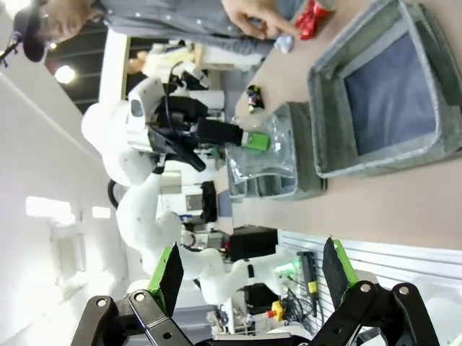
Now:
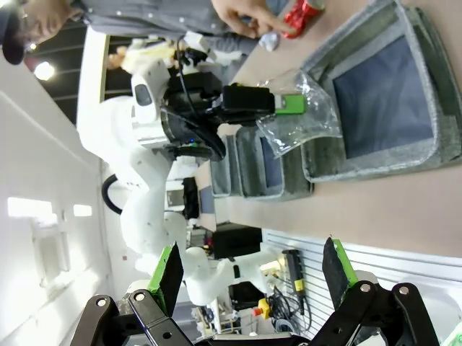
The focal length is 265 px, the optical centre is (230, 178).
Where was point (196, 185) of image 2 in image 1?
[215, 189]
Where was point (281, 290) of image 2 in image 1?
[295, 293]
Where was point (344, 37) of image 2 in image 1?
[351, 35]
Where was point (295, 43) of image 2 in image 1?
[308, 44]
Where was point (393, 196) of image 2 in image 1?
[402, 191]
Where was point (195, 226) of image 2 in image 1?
[212, 230]
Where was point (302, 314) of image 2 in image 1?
[315, 316]
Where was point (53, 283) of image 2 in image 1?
[69, 283]
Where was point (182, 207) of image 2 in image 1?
[201, 211]
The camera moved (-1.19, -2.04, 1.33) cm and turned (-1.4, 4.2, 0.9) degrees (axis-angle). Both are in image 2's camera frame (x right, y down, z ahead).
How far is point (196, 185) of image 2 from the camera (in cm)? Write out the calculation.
In image 1: (215, 189)
Lens distortion: small
Corrected for the turn = (215, 189) rotated by (1.4, -4.2, -0.9) degrees = (196, 183)
Disparity in y = 183 - 185 = -2 px, too small to triangulate
Estimated depth: about 275.5 cm
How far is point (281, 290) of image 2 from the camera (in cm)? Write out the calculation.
In image 1: (295, 293)
Lens distortion: too large to triangulate
Estimated depth: about 102.0 cm
